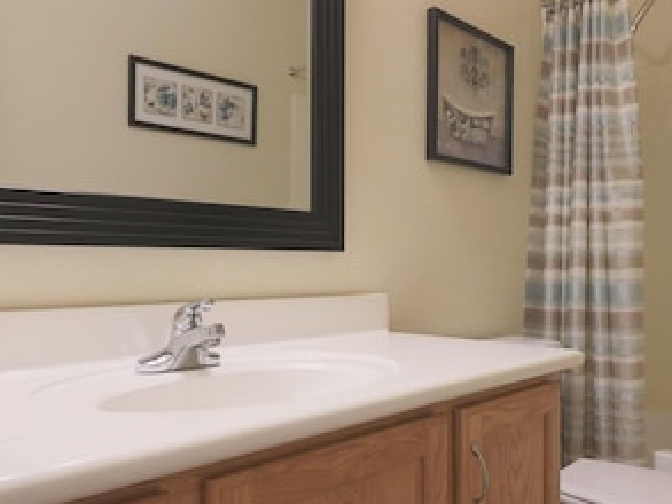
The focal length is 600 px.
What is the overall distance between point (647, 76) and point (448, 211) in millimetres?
1438

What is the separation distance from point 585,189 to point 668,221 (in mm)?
810

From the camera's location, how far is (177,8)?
1212 millimetres

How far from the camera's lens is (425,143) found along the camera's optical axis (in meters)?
1.67

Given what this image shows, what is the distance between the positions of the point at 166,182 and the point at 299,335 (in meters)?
0.41

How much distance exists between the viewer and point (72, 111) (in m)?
1.08

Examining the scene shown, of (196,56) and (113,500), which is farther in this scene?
(196,56)

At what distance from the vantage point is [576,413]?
1.86m

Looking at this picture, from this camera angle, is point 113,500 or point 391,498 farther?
point 391,498

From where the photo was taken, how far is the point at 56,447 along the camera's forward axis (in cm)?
57

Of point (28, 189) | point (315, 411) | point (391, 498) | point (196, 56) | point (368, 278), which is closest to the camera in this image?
point (315, 411)

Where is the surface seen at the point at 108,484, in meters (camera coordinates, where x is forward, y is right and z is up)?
(0.54, -0.19, -0.20)

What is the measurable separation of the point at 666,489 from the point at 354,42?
136 centimetres

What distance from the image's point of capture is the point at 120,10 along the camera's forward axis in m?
1.14

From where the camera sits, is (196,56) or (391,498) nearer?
(391,498)

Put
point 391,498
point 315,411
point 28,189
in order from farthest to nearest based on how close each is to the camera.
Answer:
point 28,189 > point 391,498 > point 315,411

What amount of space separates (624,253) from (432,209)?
0.65 metres

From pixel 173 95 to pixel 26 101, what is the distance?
256 millimetres

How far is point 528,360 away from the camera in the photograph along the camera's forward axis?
3.39 ft

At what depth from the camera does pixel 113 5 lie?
3.70ft

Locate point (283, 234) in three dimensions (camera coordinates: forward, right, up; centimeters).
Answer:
(131, -10, 4)

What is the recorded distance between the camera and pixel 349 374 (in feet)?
3.55

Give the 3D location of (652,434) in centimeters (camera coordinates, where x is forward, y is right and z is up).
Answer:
(238, 134, -77)
